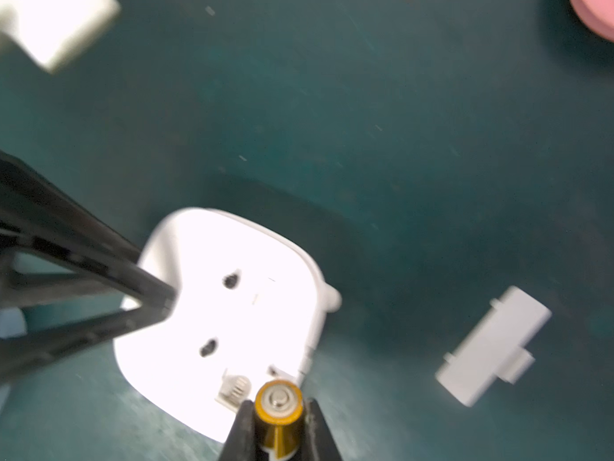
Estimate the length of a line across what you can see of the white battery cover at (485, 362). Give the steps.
Actual size ≈ 6.0 cm
Endpoints: (456, 398), (537, 300)
Size in the image = √((537 − 456)² + (398 − 300)²) = 127 px
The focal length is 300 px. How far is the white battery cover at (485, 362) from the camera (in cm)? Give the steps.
Distance from the camera = focal length × actual size / size in the image = 300 × 6.0 / 127 = 14.2 cm
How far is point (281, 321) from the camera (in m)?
0.135
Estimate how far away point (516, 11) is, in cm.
16.3
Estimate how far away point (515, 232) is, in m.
0.155
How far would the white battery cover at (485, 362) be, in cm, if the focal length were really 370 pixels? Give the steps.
Distance from the camera = focal length × actual size / size in the image = 370 × 6.0 / 127 = 17.5 cm
